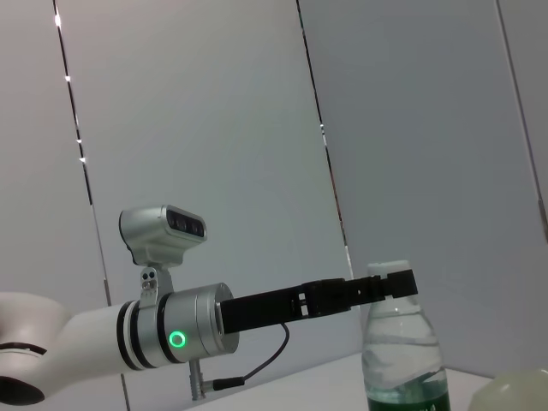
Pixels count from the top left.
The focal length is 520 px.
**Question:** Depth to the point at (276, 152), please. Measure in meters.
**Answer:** 0.886 meters from the camera.

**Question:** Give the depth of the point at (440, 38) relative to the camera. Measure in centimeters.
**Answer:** Close to 64.3 centimeters.

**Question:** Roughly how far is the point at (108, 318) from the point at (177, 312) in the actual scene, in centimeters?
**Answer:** Straight line: 5.7 centimeters.

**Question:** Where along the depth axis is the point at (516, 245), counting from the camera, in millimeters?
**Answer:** I'd say 593 millimeters.

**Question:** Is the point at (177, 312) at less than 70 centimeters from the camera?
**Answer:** Yes.

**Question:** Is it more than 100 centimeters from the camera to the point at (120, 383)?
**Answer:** No.

